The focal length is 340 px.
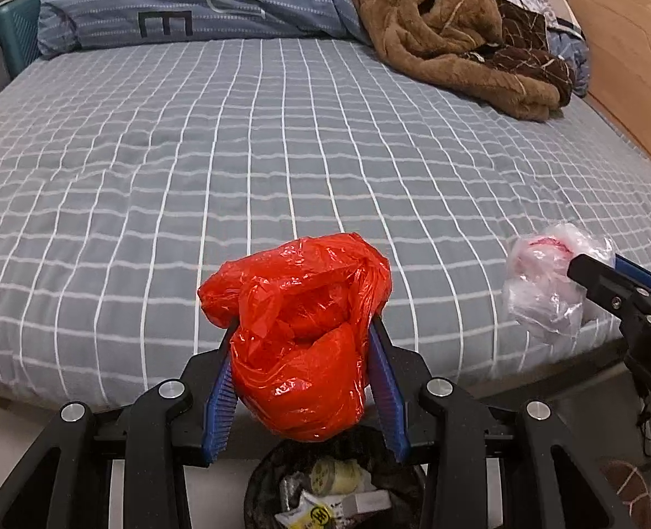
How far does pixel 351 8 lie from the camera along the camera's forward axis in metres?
0.73

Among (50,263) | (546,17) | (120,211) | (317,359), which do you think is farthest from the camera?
(546,17)

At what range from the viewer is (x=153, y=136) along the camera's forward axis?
421 millimetres

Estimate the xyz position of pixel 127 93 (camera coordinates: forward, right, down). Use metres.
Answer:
(0.508, -0.376, -0.324)

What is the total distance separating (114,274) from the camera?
0.28 metres

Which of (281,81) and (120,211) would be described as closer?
(120,211)

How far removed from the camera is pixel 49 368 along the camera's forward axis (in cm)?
23.7

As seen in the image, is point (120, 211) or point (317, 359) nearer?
point (317, 359)

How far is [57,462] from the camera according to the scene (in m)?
0.05

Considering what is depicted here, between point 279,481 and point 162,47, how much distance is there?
1.04 meters

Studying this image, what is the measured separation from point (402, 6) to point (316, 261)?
88.9cm

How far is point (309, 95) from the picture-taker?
56.1 cm

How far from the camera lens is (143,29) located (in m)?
0.66

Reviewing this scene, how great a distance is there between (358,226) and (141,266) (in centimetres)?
22.8

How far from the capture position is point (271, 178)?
40.0 centimetres

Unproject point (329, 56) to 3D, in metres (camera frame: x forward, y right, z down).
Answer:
(0.723, 0.017, -0.508)

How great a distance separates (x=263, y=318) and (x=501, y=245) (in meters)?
0.37

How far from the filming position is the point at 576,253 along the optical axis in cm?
14.6

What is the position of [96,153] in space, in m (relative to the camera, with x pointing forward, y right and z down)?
(0.385, -0.323, -0.154)

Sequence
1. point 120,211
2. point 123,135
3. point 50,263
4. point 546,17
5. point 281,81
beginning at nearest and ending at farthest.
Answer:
1. point 50,263
2. point 120,211
3. point 123,135
4. point 281,81
5. point 546,17

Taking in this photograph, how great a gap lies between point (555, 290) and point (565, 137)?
0.77 meters

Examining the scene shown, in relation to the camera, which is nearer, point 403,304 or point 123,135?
point 403,304

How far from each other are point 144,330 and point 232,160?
245 millimetres
